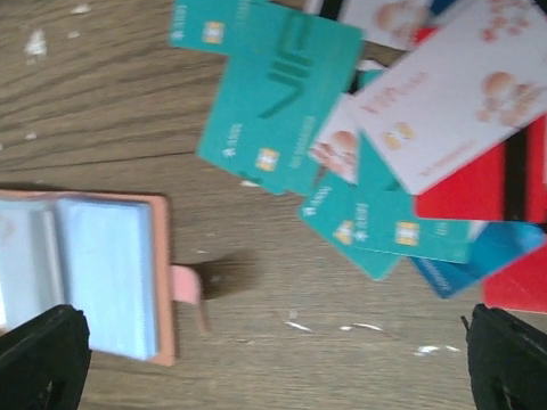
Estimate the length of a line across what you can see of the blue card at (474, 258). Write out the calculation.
Physical size ~ 5.5 cm
Edges: (425, 280), (540, 229)
Apparent size = sqrt((540 - 425)**2 + (280 - 229)**2) = 126 px
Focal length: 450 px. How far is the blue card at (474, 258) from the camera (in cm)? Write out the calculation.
Depth = focal length * physical size / apparent size = 450 * 5.5 / 126 = 19.6 cm
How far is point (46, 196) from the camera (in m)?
0.286
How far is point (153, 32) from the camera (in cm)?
24.9
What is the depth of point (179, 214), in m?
0.258
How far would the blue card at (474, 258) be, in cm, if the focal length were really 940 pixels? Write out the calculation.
Depth = focal length * physical size / apparent size = 940 * 5.5 / 126 = 41.0 cm
